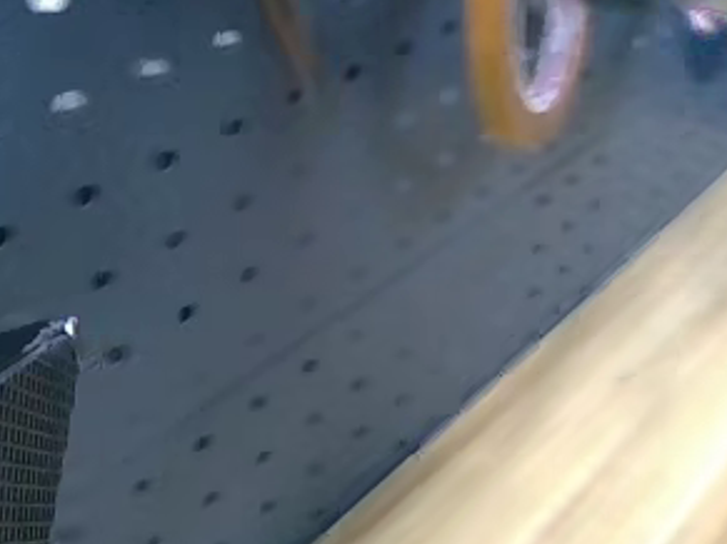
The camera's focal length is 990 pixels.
**Which is the more faraway one, point [356, 8] or point [610, 96]?**
I think point [610, 96].

**Which object lies further away from the lens, point [243, 517] or point [455, 487]?**
I'd go with point [455, 487].

**Hey, which is nearer the camera, point [178, 507] or point [525, 218]?**
It looks like point [178, 507] is nearer.

**Say how far point [610, 96] is from point [178, 507]. Roughly is fine.**
I get 26 cm.

